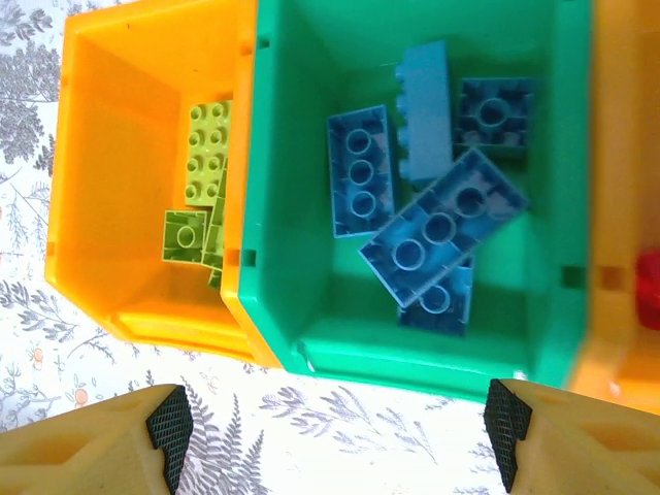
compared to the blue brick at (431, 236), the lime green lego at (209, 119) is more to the left in this shot.
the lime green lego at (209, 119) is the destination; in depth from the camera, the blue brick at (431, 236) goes farther
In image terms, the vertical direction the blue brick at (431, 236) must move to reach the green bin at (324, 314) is down.
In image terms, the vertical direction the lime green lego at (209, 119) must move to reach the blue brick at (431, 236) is down.
